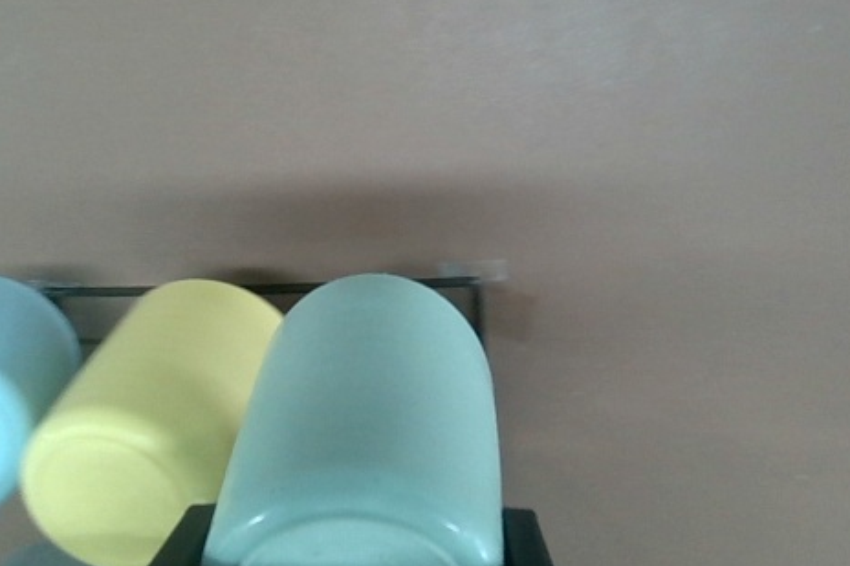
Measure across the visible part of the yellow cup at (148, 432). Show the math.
True span ≈ 10.3 cm
Opposite edges: (62, 548), (252, 295)
Span in the image = √((252 - 62)² + (548 - 295)²) = 316 px
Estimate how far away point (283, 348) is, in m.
0.187
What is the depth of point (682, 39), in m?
0.308
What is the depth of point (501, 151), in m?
0.326
